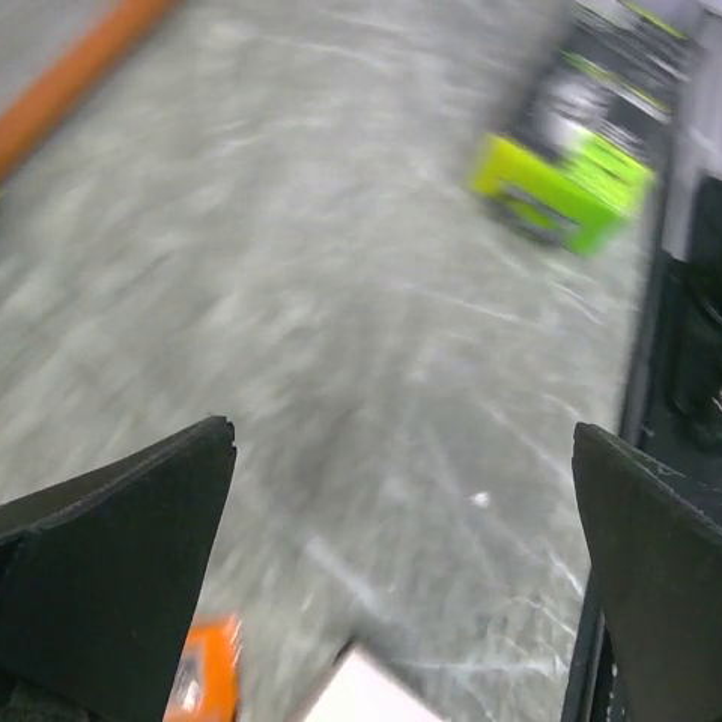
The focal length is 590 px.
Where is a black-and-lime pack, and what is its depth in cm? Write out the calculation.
Pixel: (569, 169)
Edges: (529, 83), (658, 169)
Apparent size = √((658 - 529)² + (169 - 83)²) = 155 px
True size ≈ 9.9 cm
Depth = focal length × true size / apparent size = 590 × 9.9 / 155 = 37.7 cm
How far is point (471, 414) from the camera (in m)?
0.350
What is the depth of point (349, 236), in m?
0.368
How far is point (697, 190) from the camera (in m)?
0.448
